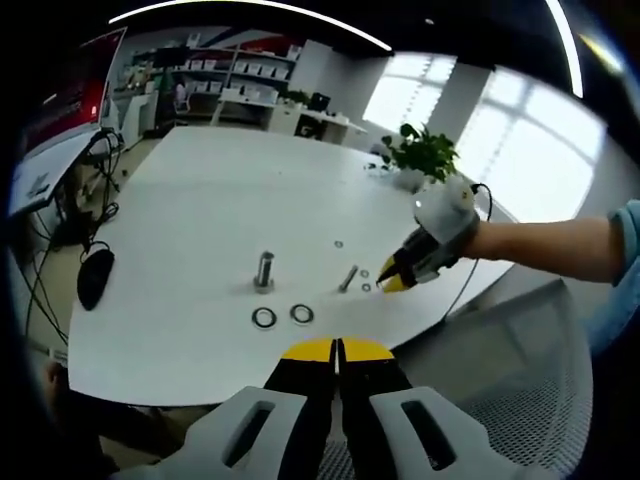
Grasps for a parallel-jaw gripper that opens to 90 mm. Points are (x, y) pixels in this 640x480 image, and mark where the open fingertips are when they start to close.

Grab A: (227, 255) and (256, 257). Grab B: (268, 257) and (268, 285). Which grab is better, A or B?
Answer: B

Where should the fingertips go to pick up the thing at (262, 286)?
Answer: [[243, 273], [285, 269]]

